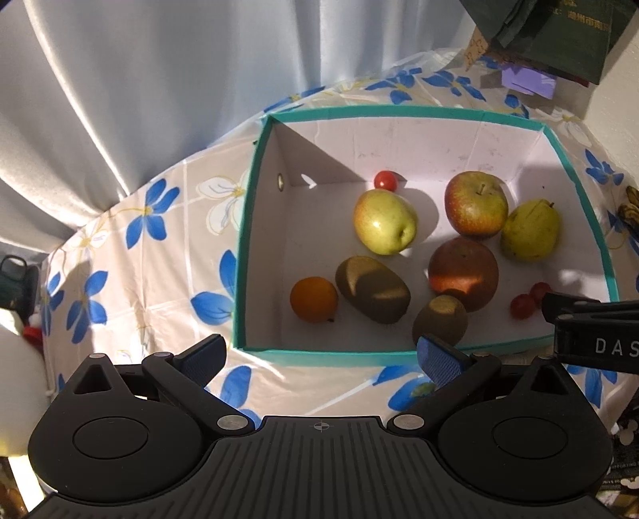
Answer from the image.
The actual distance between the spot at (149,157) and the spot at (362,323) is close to thirty-six centimetres.
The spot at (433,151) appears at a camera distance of twenty-eight centimetres.
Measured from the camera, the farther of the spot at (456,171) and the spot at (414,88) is the spot at (414,88).
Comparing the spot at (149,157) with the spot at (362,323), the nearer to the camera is the spot at (362,323).
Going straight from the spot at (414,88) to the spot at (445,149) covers twenty-one centimetres.
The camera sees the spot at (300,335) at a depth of twenty-seven centimetres.
